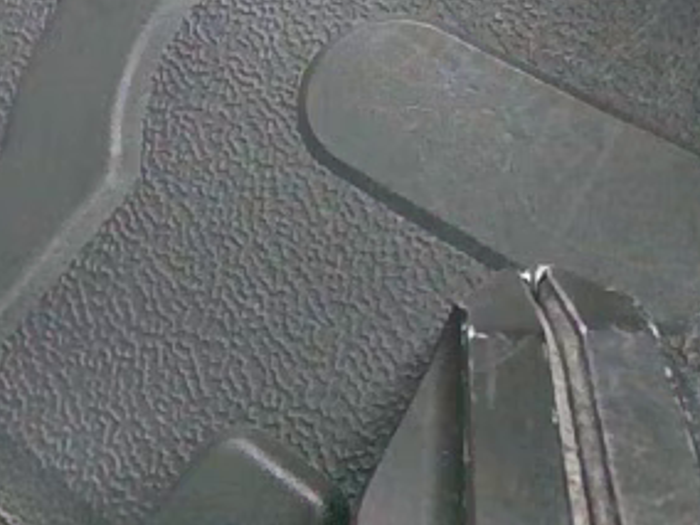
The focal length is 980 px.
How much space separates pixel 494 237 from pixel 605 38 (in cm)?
2.9

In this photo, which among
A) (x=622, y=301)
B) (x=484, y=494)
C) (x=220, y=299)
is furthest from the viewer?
(x=220, y=299)

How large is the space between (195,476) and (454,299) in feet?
0.108

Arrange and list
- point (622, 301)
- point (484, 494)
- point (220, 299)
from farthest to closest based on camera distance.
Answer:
point (220, 299) → point (622, 301) → point (484, 494)

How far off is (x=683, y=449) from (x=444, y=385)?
0.022 metres

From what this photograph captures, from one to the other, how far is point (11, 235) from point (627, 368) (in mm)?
78

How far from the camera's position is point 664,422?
7.2 centimetres

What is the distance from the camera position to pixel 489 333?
0.285 ft

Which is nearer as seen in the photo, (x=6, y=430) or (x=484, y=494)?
(x=484, y=494)

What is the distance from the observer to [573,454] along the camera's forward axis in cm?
6.8

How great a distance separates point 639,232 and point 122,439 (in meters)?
0.061

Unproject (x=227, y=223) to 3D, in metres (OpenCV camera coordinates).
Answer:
(-0.014, -0.005, 0.116)

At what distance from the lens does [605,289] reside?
0.094m

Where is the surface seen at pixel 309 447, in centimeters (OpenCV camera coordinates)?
(-0.4, 1.9, 10.3)

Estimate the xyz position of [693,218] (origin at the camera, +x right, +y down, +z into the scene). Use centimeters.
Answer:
(3.7, -0.5, 10.2)

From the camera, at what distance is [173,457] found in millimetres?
107

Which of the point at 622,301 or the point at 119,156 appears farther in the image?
the point at 119,156

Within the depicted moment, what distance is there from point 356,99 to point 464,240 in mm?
24

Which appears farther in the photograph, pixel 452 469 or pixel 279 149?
pixel 279 149

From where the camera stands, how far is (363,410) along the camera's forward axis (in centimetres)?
10.2

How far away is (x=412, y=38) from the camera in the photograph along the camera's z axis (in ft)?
0.395

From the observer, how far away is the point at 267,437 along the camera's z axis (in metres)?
0.104

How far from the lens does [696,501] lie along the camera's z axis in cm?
6.3
